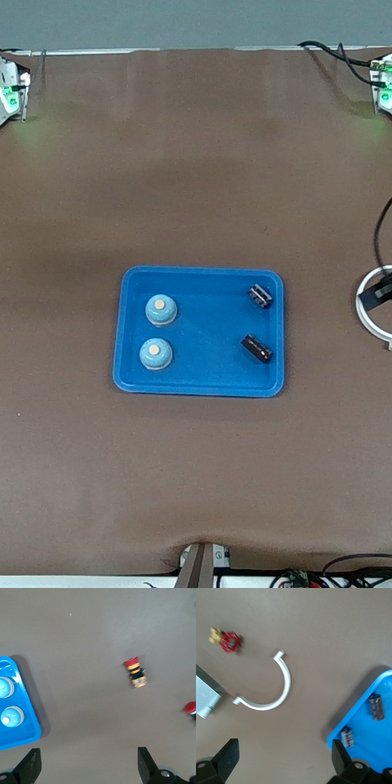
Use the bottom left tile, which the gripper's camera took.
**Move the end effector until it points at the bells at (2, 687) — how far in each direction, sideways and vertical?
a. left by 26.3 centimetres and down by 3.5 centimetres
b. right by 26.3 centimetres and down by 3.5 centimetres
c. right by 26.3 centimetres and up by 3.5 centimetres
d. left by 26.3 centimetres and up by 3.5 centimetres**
d.

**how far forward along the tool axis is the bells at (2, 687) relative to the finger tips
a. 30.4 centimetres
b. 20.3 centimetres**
a.

